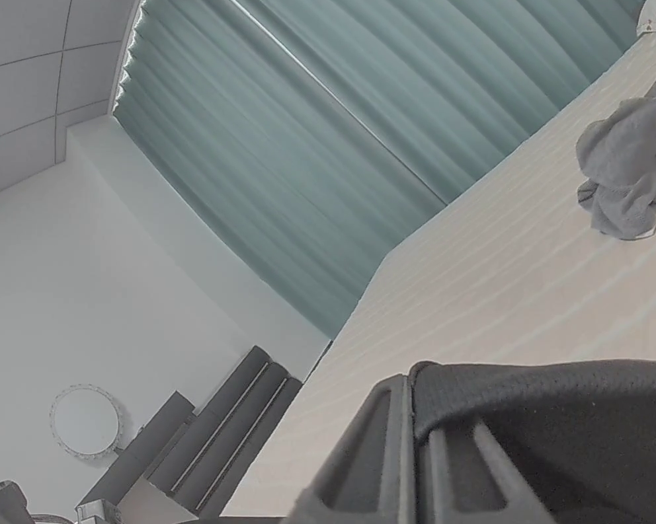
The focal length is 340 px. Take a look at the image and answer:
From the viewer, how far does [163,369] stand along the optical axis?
251.0 cm

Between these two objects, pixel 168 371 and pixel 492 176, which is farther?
pixel 168 371

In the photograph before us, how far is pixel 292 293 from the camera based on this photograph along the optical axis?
9.560ft

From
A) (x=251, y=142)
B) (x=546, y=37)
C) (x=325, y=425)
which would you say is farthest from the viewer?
(x=251, y=142)

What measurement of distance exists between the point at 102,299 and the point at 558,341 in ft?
9.57

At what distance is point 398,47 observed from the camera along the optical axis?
56.72 inches

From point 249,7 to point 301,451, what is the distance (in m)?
2.12

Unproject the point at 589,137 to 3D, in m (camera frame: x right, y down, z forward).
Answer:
(0.395, -0.182, 0.399)

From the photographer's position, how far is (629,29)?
0.88 metres

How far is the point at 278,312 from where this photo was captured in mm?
2906

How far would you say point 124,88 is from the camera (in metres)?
2.58

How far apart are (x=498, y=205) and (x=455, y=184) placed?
2.906 feet

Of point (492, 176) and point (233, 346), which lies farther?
point (233, 346)

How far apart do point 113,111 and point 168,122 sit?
85.8 cm

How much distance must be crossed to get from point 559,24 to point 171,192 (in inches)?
117.99

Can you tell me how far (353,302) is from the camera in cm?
263.8

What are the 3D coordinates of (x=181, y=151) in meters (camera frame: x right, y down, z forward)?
(-1.189, -0.827, 2.599)

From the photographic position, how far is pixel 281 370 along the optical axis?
8.807 ft

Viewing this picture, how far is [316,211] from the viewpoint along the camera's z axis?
7.494 feet

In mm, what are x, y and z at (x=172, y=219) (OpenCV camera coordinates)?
(-1284, -317, 2774)

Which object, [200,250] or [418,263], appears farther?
[200,250]

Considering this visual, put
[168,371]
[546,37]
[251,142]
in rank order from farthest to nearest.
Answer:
[168,371]
[251,142]
[546,37]

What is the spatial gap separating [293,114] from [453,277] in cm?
154.5
